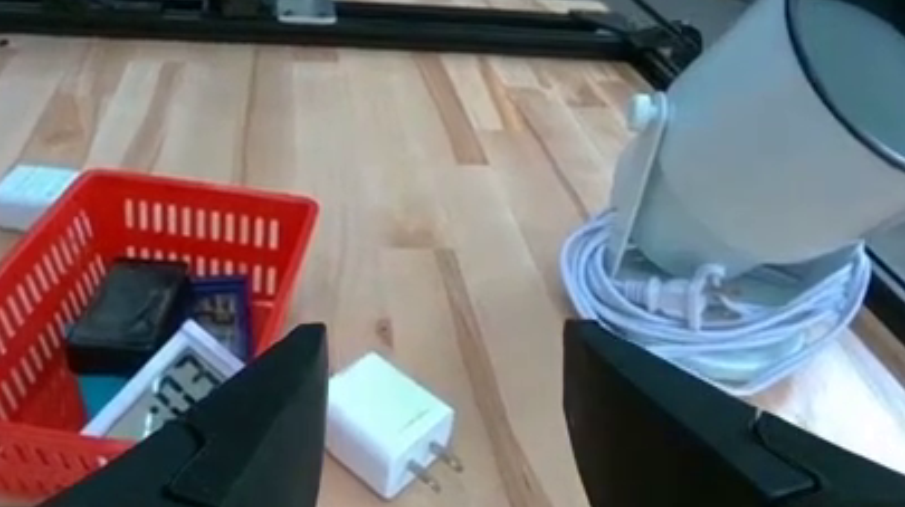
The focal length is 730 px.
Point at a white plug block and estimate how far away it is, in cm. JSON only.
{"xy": [387, 421], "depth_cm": 27.8}
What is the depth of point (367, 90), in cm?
59.0
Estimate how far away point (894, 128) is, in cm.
30.6
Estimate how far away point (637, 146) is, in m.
0.346
